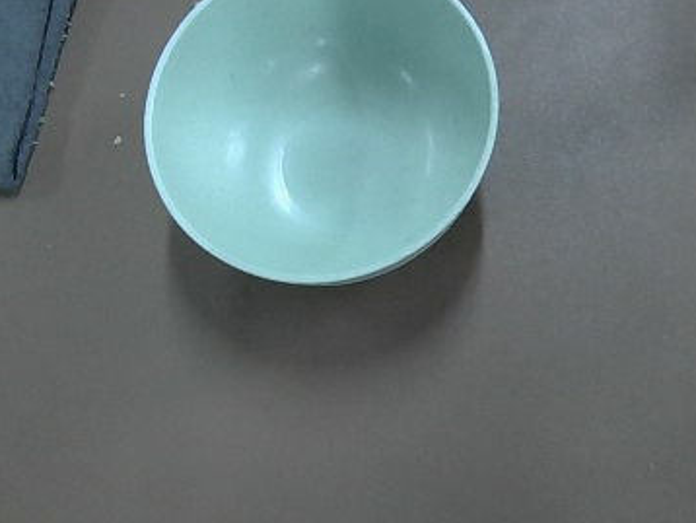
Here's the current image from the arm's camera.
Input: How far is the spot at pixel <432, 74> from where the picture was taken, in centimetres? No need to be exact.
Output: 37 centimetres
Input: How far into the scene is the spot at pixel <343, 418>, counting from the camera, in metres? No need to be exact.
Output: 0.37 metres
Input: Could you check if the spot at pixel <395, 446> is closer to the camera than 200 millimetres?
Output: no
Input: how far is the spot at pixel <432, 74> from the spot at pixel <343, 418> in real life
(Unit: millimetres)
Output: 145 millimetres
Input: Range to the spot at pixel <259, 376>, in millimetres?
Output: 376 millimetres
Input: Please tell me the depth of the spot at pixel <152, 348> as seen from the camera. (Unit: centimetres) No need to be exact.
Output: 39 centimetres
